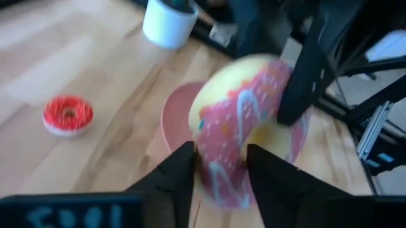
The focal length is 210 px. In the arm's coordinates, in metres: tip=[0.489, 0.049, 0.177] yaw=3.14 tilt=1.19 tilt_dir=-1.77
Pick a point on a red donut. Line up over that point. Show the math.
Red donut: pixel (67, 114)
Spot straight below the gripper: (223, 153)
Gap right in the picture ≈ -0.122 m
Gap up in the picture ≈ 0.106 m
Picture right, in the arm's axes = (cos(yaw), sin(yaw)) = (cos(3.14), sin(3.14)) = (-1.000, 0.002)
Picture up, in the arm's axes = (-sin(yaw), cos(yaw)) = (-0.002, -1.000)
Move = gap right × picture right + gap up × picture up = -0.122 × (-1.000, 0.002) + 0.106 × (-0.002, -1.000) = (0.122, -0.106) m
Target = tip + move = (0.489, 0.049) + (0.122, -0.106) = (0.611, -0.057) m
Distance to move = √(0.122² + (-0.106)²) = 0.162 m
Lined up before moving (within 0.02 m)? 0.162 ≥ 0.02, so no
